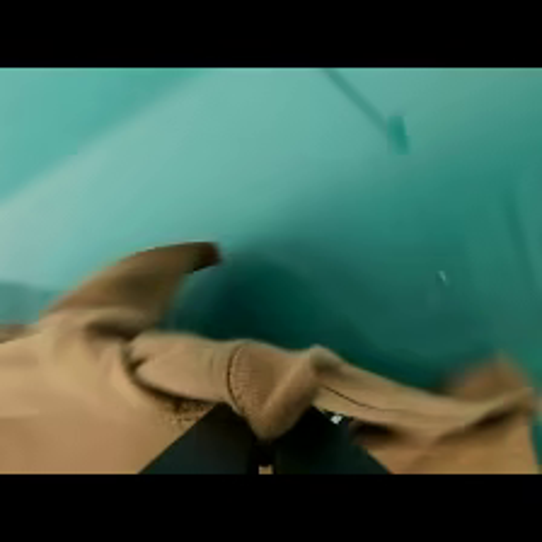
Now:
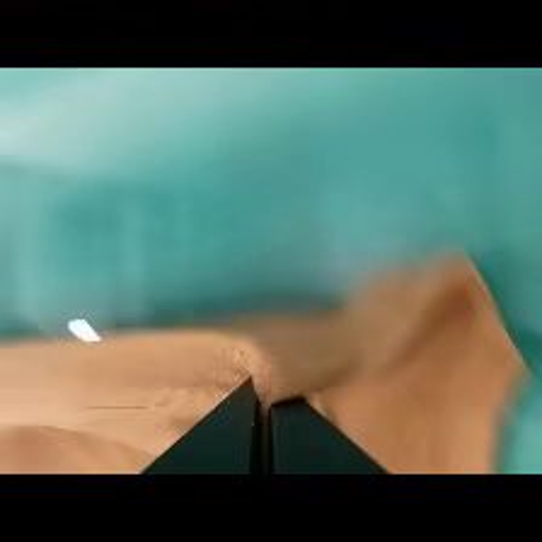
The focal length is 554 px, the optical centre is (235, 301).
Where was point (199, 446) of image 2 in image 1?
on the gripper
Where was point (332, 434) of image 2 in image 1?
on the gripper
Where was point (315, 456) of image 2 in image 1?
on the gripper
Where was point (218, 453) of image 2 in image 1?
on the gripper
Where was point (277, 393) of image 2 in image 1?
on the gripper
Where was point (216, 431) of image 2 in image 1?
on the gripper
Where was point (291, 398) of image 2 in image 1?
on the gripper
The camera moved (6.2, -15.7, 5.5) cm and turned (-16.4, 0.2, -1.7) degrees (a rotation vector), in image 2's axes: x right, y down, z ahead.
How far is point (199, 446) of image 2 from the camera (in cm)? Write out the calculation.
Same point in image 1: it moves with the camera, so can't triangulate
Depth by eye ≈ 11.7 cm
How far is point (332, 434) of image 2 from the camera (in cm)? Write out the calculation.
Same point in image 1: it moves with the camera, so can't triangulate
Depth by eye ≈ 12.2 cm
